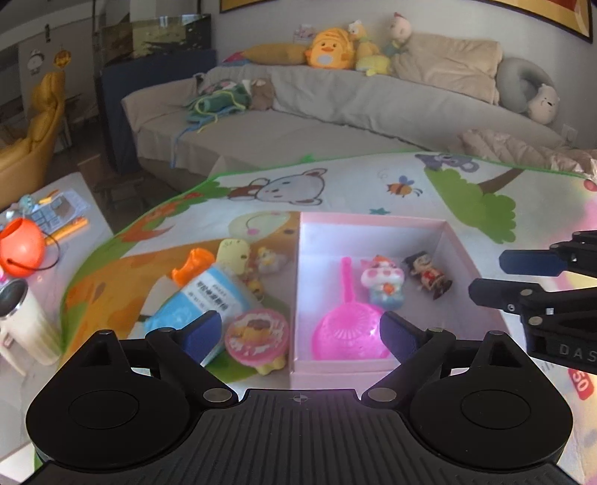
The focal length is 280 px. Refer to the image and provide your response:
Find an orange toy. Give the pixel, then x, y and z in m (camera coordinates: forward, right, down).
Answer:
[194, 263], at (0.318, -0.125, 0.021)

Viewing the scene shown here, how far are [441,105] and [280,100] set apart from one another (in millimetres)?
881

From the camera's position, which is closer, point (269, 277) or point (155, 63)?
point (269, 277)

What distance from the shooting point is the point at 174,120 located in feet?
4.50

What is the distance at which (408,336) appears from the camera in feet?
0.35

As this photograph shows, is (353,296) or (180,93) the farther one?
(180,93)

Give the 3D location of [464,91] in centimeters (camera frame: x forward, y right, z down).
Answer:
(82.2, 64.4, -60.3)

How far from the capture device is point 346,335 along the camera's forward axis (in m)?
0.23

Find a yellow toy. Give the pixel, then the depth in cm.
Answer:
(233, 254), 33.0 cm

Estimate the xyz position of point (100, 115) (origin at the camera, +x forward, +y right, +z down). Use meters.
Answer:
(1.597, -1.563, -1.031)

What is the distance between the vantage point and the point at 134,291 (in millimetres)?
303

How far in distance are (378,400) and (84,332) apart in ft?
1.15

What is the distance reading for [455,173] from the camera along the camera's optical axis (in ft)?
1.86

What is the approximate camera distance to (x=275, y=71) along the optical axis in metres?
1.36

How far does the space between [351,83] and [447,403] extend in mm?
1359

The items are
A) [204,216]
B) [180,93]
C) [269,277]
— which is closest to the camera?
[269,277]

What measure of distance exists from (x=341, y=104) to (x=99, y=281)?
1.25m

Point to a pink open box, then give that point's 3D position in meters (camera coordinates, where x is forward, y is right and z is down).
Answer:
(373, 220), at (0.335, 0.092, -0.031)

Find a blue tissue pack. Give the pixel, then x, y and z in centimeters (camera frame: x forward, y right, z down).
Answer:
[202, 295], at (25.3, -9.3, 4.7)

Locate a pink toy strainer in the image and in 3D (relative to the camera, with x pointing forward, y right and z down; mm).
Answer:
(349, 328), at (232, 44, 72)

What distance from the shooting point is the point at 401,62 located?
93.4cm

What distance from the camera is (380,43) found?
1.10m

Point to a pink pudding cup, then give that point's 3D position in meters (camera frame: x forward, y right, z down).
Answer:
(258, 336), at (0.222, -0.034, 0.075)
